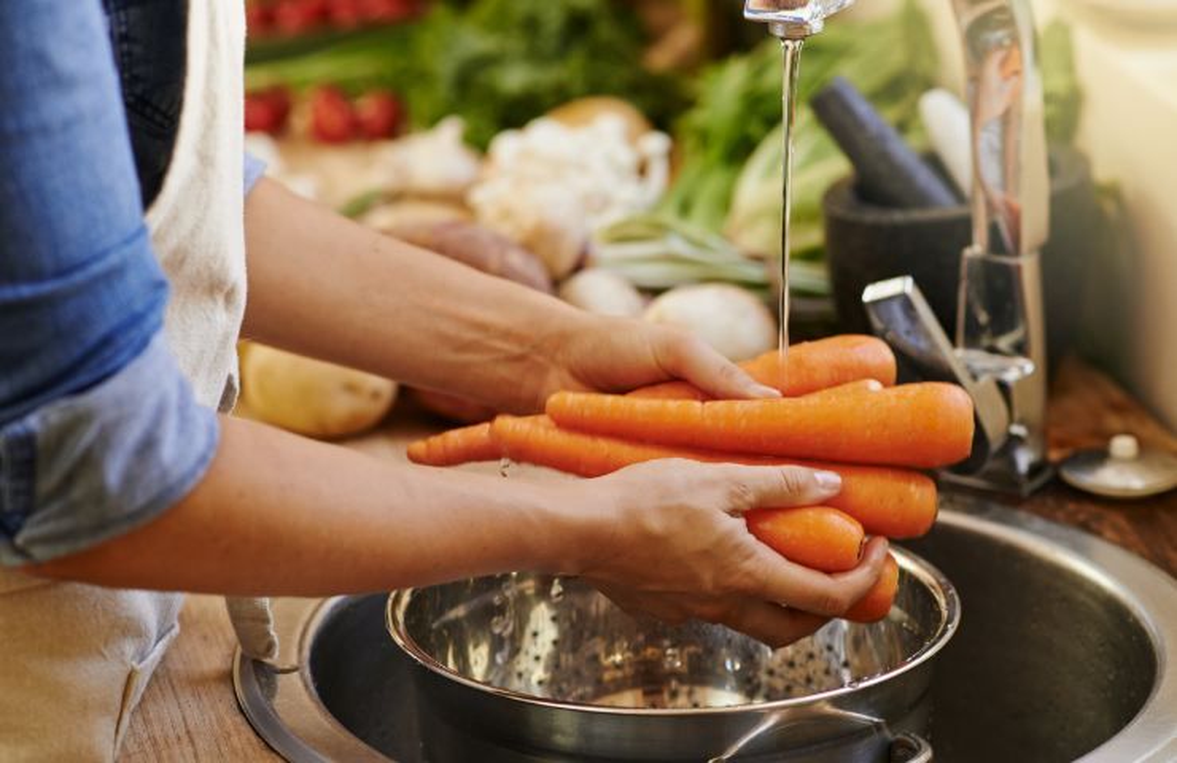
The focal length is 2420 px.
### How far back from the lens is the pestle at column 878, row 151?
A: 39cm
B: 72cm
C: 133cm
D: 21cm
C

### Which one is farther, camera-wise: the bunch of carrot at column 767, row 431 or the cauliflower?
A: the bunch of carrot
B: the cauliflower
B

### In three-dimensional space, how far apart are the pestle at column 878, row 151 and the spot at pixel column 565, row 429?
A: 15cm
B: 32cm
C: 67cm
B

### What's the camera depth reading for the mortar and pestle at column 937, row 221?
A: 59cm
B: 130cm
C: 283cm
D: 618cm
B

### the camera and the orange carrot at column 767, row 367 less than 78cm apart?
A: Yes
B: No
B

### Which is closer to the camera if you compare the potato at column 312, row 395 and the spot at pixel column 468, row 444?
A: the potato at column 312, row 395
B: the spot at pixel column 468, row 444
B

